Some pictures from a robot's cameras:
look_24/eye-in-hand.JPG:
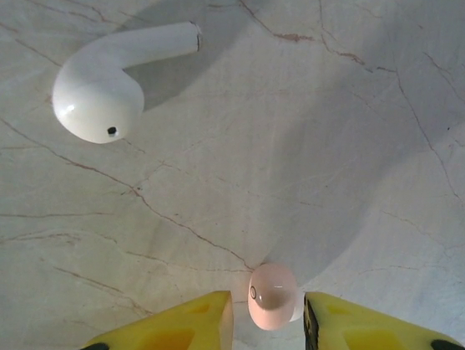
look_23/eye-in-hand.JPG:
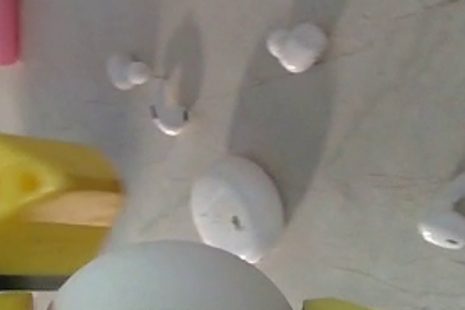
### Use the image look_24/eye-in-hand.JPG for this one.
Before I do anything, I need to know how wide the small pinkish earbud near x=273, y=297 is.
1.7 cm.

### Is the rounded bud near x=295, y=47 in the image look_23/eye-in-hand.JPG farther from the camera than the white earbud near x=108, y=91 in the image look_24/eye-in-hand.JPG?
Yep.

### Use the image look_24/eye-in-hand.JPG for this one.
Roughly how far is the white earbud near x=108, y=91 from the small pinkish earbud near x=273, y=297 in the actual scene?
7.1 cm.

